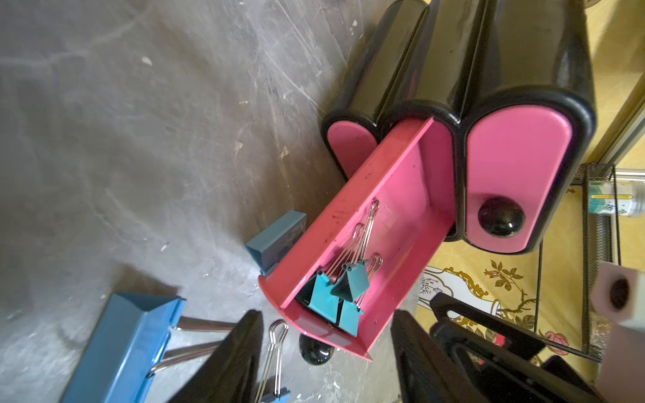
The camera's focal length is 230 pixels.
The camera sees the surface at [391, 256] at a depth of 26.5cm.
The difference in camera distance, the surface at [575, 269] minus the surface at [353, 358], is 25.2cm.
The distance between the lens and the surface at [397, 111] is 16.9cm.
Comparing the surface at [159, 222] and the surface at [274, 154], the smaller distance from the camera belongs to the surface at [159, 222].
